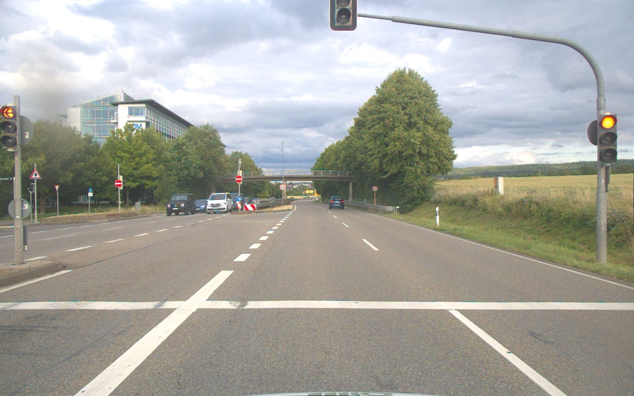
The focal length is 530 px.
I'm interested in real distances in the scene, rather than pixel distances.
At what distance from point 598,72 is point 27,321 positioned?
12932 millimetres

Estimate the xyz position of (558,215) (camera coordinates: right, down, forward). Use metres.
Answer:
(10.02, 0.85, 22.57)

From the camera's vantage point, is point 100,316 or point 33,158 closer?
point 100,316

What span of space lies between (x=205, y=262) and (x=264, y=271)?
213 cm

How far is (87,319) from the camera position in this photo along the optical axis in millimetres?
6658

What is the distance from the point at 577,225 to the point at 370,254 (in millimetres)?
10573

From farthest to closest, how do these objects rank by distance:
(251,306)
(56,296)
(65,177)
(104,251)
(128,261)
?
(65,177) > (104,251) > (128,261) > (56,296) > (251,306)

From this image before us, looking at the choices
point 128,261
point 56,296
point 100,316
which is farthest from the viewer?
point 128,261

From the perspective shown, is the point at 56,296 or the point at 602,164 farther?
the point at 602,164

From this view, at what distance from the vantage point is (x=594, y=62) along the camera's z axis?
1299 cm

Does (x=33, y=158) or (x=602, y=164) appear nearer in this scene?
(x=602, y=164)

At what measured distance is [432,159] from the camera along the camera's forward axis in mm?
48999

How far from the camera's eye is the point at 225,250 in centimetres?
1498

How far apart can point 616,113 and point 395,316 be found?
9.04 meters

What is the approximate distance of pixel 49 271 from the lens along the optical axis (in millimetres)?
10384

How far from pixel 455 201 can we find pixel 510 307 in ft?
109

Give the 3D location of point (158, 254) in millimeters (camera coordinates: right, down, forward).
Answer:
(-4328, 1496, 14079)

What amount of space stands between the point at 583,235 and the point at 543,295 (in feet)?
41.1

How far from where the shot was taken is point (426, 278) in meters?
10.1

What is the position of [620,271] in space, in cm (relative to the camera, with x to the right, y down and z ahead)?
(597, 146, 1066)

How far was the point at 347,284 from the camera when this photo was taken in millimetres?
9226

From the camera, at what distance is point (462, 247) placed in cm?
1621

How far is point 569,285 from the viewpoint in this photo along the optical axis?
9.29 m
